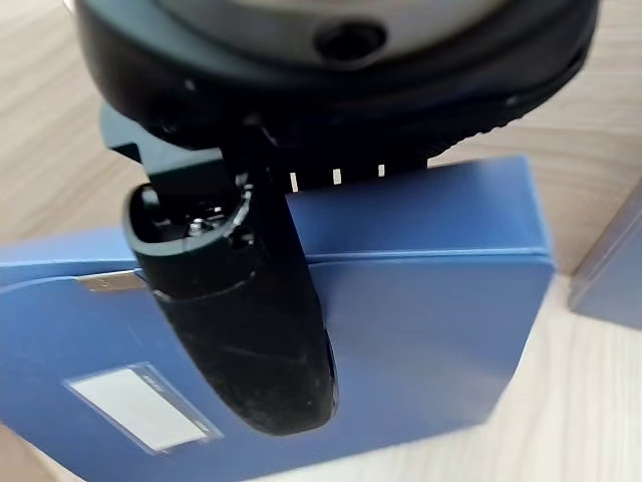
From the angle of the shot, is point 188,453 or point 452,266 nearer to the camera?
point 452,266

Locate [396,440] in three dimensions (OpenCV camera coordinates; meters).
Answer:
(0.049, 0.121, 0.194)

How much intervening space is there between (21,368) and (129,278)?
3.05 inches

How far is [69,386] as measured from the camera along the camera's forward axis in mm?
131

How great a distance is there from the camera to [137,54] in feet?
0.142

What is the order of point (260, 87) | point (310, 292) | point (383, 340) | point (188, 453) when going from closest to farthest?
point (260, 87) → point (310, 292) → point (383, 340) → point (188, 453)

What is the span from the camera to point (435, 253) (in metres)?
0.091

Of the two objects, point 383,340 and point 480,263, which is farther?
point 383,340

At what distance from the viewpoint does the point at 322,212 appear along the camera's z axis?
102 millimetres

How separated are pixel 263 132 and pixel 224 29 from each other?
0.051 feet

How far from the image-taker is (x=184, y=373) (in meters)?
0.129

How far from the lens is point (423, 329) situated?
0.116 meters

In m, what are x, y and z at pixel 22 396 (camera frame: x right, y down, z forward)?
(-0.133, 0.066, 0.136)

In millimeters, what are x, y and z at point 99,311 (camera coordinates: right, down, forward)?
(-75, 21, 104)

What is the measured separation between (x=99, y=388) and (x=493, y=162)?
0.184m

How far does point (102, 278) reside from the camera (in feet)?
0.315

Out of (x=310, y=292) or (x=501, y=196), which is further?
(x=501, y=196)

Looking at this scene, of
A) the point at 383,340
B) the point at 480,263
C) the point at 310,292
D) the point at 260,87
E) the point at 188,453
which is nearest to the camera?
the point at 260,87

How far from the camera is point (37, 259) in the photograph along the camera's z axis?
96 millimetres

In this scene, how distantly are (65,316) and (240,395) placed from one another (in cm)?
7.3

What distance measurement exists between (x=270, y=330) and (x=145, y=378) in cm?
9.4

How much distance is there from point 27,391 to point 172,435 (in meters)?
0.069

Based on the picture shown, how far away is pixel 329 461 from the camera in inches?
7.87
